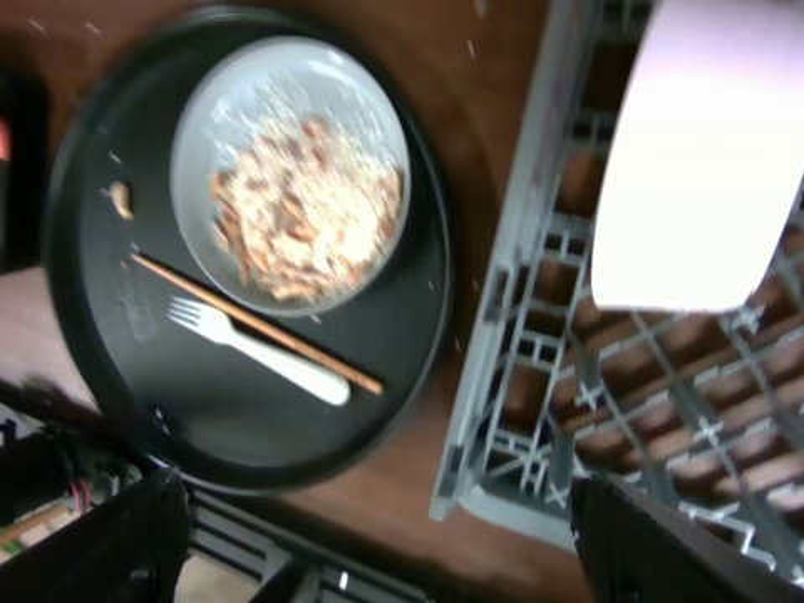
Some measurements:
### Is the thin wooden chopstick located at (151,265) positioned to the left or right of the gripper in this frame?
Left

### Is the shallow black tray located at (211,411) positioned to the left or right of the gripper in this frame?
Left

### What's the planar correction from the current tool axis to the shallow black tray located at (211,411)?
Left: 144mm / down: 197mm

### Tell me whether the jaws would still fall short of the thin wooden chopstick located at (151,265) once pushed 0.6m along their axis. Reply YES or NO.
NO

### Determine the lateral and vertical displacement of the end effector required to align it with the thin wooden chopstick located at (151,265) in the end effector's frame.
Left: 195mm / down: 88mm

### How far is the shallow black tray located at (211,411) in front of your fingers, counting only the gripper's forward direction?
297mm

